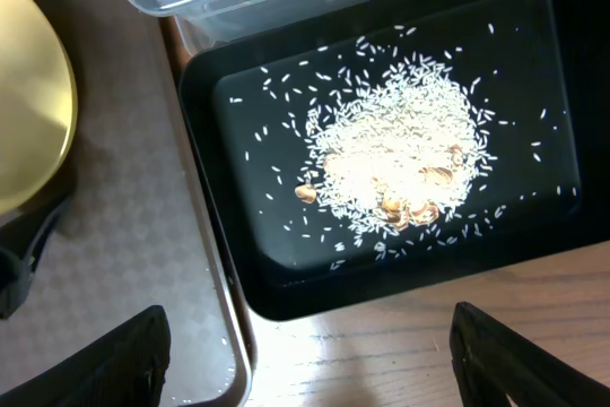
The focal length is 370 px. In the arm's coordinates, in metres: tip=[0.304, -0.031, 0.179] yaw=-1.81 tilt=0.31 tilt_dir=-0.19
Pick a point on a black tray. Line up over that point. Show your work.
Black tray: at (550, 49)
Going straight down, the gripper lands at: (307, 217)
Error right in the image ~ 0.173 m
Error up in the image ~ 0.122 m
Image right, in the arm's axes = (cos(yaw), sin(yaw)) = (cos(-1.81), sin(-1.81)) = (-0.237, -0.972)
Image up, in the arm's axes = (-sin(yaw), cos(yaw)) = (0.972, -0.237)
Move = error right * image right + error up * image up = 0.173 * (-0.237, -0.972) + 0.122 * (0.972, -0.237) = (0.078, -0.197) m
Target = tip + move = (0.304, -0.031) + (0.078, -0.197) = (0.382, -0.228) m
Distance to move = sqrt(0.078**2 + (-0.197)**2) = 0.212 m
Lined up before moving (within 0.02 m)? 0.212 >= 0.02, so no
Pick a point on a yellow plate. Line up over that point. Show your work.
Yellow plate: at (10, 97)
Going straight down, the gripper lands at: (307, 217)
Error right in the image ~ -0.223 m
Error up in the image ~ 0.090 m
Image right, in the arm's axes = (cos(yaw), sin(yaw)) = (cos(-1.81), sin(-1.81)) = (-0.237, -0.972)
Image up, in the arm's axes = (-sin(yaw), cos(yaw)) = (0.972, -0.237)
Move = error right * image right + error up * image up = -0.223 * (-0.237, -0.972) + 0.090 * (0.972, -0.237) = (0.140, 0.195) m
Target = tip + move = (0.304, -0.031) + (0.140, 0.195) = (0.444, 0.164) m
Distance to move = sqrt(0.140**2 + 0.195**2) = 0.240 m
Lined up before moving (within 0.02 m)? 0.240 >= 0.02, so no
